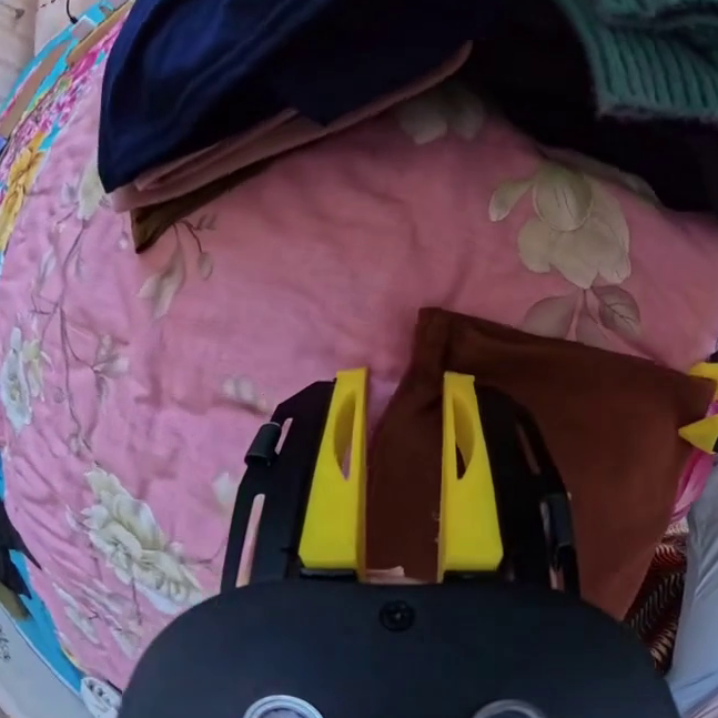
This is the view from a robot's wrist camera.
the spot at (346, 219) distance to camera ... 7 in
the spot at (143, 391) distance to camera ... 8 in
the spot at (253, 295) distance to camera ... 7 in
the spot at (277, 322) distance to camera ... 7 in
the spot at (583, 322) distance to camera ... 6 in
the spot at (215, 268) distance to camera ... 8 in
